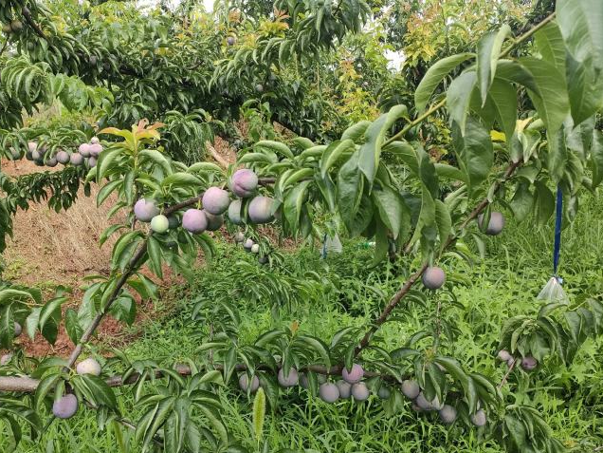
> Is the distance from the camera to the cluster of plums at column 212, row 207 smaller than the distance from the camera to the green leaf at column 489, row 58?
No
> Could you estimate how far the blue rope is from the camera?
1710 millimeters
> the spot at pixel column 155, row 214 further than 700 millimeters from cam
Yes
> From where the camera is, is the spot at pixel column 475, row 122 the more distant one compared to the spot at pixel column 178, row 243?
No
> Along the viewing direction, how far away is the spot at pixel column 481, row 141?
757 millimeters
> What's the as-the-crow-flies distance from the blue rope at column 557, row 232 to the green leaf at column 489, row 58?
1230 millimeters
